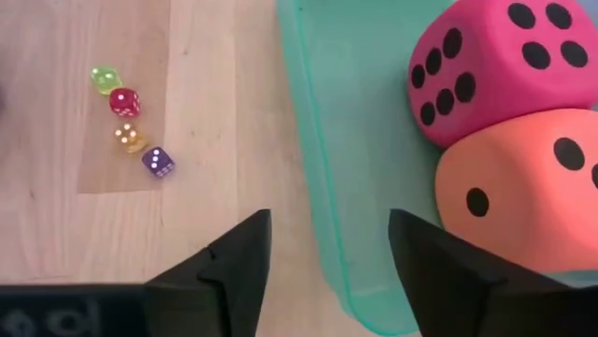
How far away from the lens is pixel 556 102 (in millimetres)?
154

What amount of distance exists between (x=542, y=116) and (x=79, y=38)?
0.947 feet

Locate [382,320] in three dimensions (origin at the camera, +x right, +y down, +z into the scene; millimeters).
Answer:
(52, 95, 192)

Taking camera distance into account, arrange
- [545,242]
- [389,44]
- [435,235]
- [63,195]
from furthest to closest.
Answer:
[389,44] → [63,195] → [545,242] → [435,235]

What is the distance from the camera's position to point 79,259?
0.563ft

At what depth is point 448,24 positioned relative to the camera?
7.21 inches

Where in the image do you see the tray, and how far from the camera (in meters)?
[321,149], 0.218 meters

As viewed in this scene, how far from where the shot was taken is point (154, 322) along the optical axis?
0.123ft

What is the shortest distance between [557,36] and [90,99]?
28.1 cm

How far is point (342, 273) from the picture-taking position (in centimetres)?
19.6

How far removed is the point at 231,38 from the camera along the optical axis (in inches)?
9.05

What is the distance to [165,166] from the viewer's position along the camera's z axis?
185 mm

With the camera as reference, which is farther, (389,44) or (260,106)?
(389,44)

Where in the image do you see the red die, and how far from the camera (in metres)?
(494, 65), 0.159 metres

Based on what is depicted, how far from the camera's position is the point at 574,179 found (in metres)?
0.143

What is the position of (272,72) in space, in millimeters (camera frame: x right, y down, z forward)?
(-21, -74, 228)

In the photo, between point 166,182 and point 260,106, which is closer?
point 166,182

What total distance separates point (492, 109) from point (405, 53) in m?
0.113

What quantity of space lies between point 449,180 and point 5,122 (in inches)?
11.05
